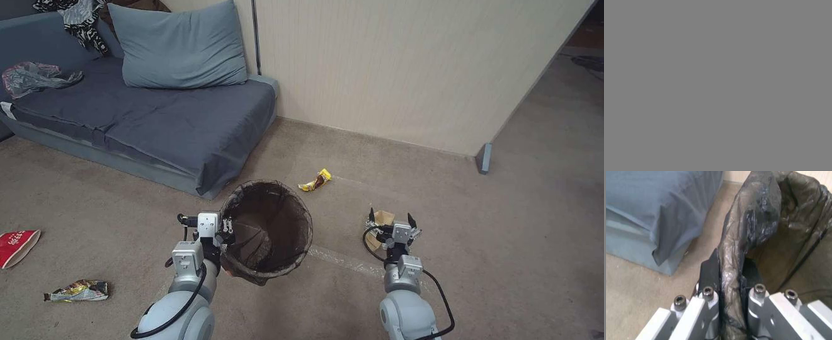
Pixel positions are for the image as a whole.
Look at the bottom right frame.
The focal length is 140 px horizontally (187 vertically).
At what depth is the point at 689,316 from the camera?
79mm

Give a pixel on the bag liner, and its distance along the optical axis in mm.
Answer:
(754, 216), 127 mm

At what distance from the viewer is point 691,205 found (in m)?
0.528

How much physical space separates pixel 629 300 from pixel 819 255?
0.604 meters

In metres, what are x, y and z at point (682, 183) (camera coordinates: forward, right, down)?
(0.493, -0.126, -0.188)

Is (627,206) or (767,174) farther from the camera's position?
(627,206)

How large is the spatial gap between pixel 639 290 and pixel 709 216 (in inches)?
19.75

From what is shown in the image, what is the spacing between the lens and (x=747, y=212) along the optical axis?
0.124m

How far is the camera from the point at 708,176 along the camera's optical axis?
0.671m

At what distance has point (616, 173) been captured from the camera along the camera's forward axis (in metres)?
0.496

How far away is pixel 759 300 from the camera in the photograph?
97 millimetres

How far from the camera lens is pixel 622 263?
2.150ft

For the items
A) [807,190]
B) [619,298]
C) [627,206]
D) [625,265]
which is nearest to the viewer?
[807,190]

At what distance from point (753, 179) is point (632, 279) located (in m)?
0.624

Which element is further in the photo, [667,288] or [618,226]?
[667,288]

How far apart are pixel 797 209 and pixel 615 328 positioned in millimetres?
587

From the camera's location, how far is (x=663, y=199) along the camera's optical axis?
42.2cm

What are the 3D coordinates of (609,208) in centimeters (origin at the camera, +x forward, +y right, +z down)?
(42.8, -33.6, -11.0)
